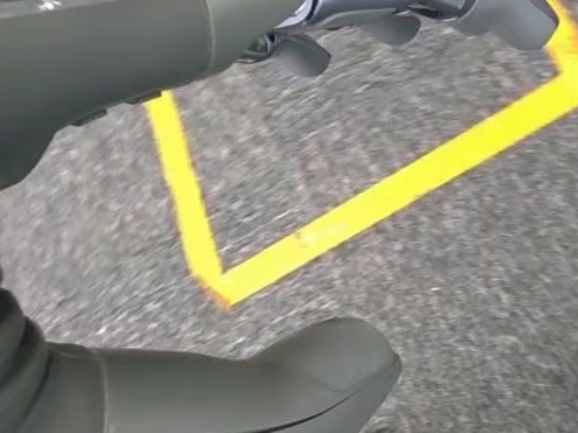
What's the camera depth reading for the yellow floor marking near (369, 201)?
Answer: About 40.5 cm.
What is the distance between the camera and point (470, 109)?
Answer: About 38.5 cm.
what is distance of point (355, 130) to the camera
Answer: About 41.9 cm.
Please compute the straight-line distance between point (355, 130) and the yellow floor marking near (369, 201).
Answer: About 5.4 cm.
